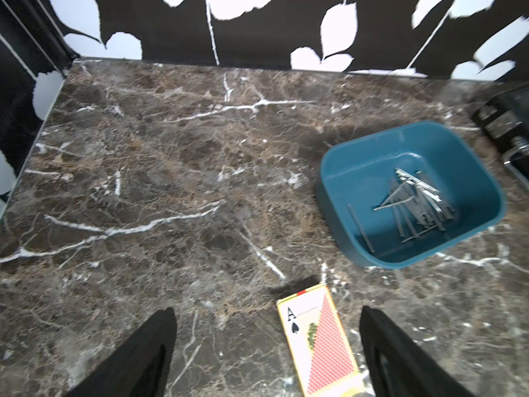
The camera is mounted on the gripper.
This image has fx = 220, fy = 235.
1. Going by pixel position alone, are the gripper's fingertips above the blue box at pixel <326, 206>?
no
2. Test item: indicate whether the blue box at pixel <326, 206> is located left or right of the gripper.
right
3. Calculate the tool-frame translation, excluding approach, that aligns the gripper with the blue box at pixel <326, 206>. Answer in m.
right by 0.078 meters, then down by 0.063 meters
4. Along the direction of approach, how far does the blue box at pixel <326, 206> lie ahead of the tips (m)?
0.198 meters
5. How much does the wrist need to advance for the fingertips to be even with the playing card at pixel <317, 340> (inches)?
3.6 inches
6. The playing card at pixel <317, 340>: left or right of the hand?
right
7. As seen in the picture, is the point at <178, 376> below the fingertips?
yes
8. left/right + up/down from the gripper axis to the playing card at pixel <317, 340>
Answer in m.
right by 0.055 meters, then down by 0.164 meters
